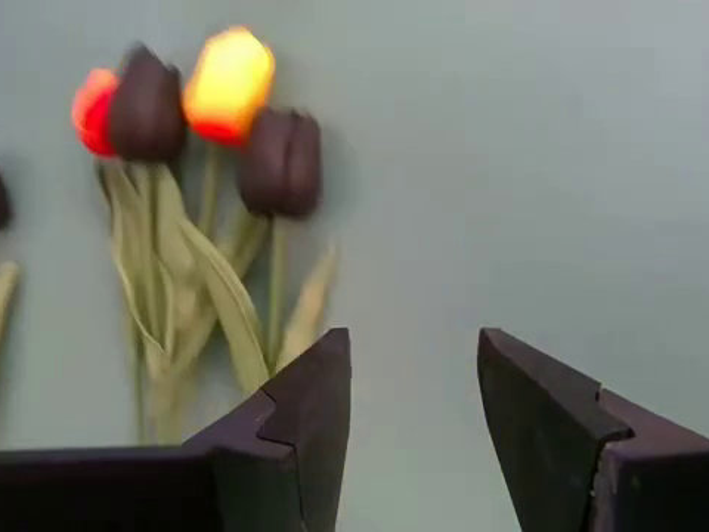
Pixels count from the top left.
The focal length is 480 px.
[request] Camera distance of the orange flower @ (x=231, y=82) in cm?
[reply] ~18.9 centimeters
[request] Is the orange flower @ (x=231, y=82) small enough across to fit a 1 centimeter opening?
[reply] no
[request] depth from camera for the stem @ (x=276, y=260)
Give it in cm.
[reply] ~20.7 centimeters
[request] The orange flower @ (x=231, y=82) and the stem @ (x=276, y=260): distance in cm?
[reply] ~7.4 centimeters
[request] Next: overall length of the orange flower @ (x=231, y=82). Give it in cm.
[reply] ~4.5 centimeters
